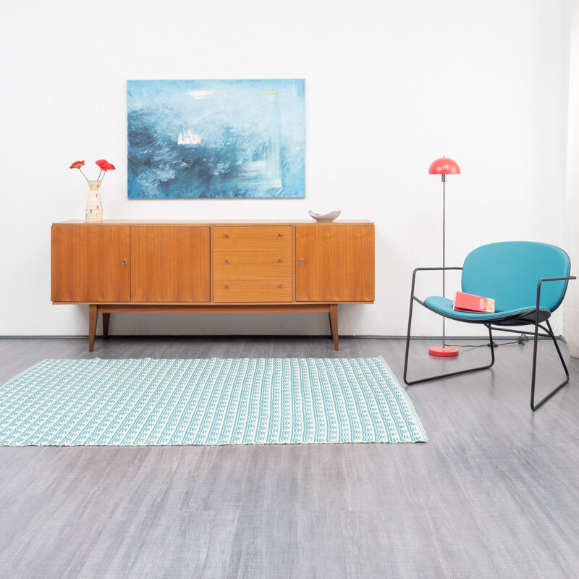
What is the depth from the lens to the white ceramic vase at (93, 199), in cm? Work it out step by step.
Edge pixels: (94, 180), (94, 222)
Physical size across the view ≈ 29.0 cm
Size in pixels = 222 − 180 = 42 px
Focal length ≈ 650 px
Depth = focal length × physical size / size in pixels = 650 × 29.0 / 42 = 448.8 cm
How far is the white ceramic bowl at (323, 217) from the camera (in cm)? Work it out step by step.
Edge pixels: (308, 214), (341, 213)
Physical size across the view ≈ 22.0 cm
Size in pixels = √((341 − 308)² + (214 − 213)²) = 33 px
Depth = focal length × physical size / size in pixels = 650 × 22.0 / 33 = 433.3 cm
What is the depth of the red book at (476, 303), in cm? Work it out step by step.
Edge pixels: (453, 300), (495, 304)
Physical size across the view ≈ 21.3 cm
Size in pixels = √((495 − 453)² + (304 − 300)²) = 42 px
Depth = focal length × physical size / size in pixels = 650 × 21.3 / 42 = 329.6 cm
